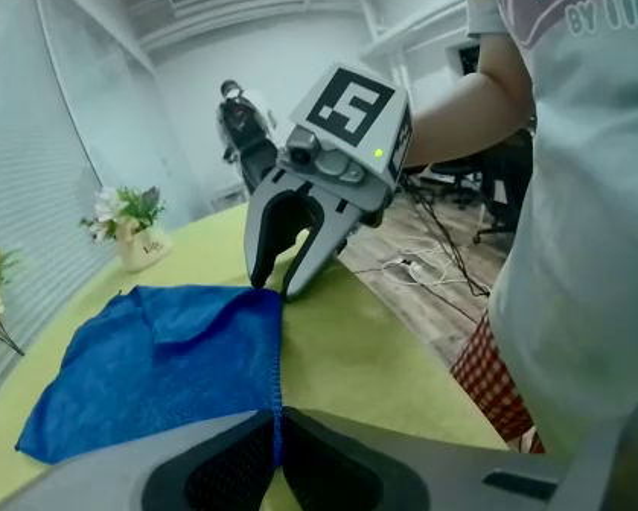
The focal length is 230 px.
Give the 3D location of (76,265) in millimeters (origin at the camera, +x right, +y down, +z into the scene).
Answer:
(-680, -3, 440)

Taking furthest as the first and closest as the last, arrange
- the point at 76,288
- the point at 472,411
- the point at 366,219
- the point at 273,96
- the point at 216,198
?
the point at 273,96 → the point at 216,198 → the point at 76,288 → the point at 366,219 → the point at 472,411

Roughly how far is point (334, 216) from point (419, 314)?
1.260 meters

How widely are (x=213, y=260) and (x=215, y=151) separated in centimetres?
282.9

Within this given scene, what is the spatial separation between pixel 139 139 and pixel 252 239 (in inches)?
65.84

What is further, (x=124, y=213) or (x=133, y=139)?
(x=133, y=139)

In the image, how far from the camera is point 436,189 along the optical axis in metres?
2.986

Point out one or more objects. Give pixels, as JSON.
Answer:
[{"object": "blue hem", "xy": [276, 417]}]

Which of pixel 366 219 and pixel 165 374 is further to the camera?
pixel 366 219

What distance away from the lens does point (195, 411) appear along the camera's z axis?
0.113 meters

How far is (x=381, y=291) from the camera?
150.7 cm

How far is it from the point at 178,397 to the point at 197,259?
291 millimetres

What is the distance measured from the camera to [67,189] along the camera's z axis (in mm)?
473

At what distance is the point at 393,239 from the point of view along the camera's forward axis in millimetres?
2103

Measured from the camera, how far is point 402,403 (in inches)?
4.20

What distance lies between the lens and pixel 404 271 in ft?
5.430

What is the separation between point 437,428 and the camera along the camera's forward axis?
0.091 metres

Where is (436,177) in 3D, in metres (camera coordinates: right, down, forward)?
(1.564, -1.059, 3.009)
